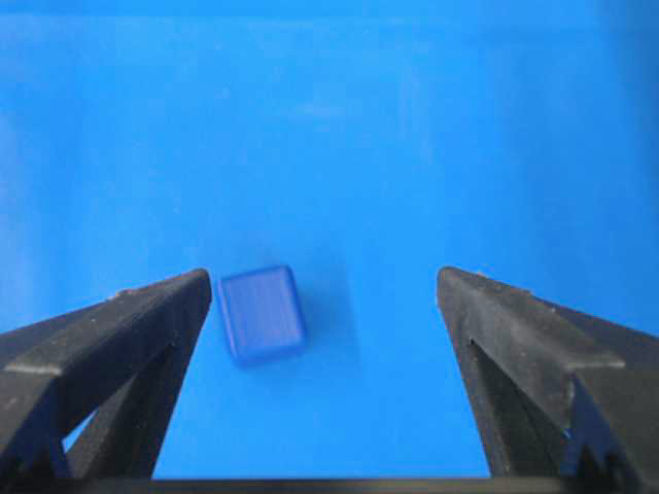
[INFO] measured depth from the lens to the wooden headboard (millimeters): not in the image
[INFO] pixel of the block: 263,314
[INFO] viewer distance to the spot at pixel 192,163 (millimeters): 387
